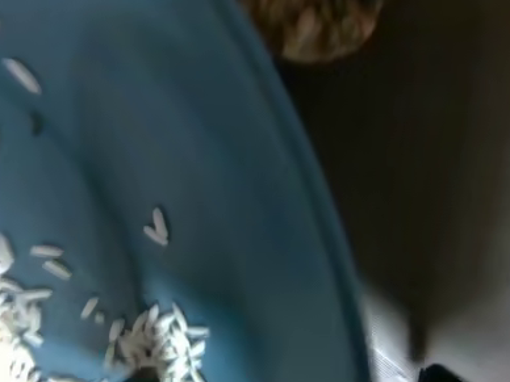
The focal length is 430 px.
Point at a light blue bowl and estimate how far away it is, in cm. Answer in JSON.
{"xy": [172, 135], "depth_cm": 7.9}
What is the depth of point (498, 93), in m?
0.080
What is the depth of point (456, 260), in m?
0.093
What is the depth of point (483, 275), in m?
0.094
